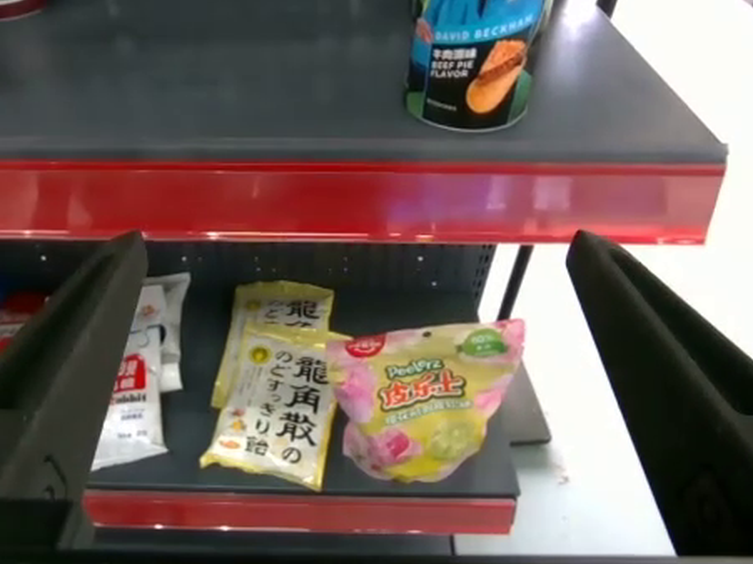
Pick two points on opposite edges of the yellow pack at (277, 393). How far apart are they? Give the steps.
Real size ≈ 17.8 cm
Endpoints: (261, 473), (290, 329)
Size in the image = √((290 − 261)² + (473 − 329)²) = 147 px
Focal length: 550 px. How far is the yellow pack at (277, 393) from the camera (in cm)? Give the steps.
Distance from the camera = focal length × real size ÷ size in the image = 550 × 17.8 ÷ 147 = 66.6 cm
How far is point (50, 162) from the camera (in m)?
0.263
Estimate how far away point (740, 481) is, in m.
0.073
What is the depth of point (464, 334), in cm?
46.5
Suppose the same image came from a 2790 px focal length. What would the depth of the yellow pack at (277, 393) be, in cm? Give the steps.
Distance from the camera = focal length × real size ÷ size in the image = 2790 × 17.8 ÷ 147 = 337.8 cm
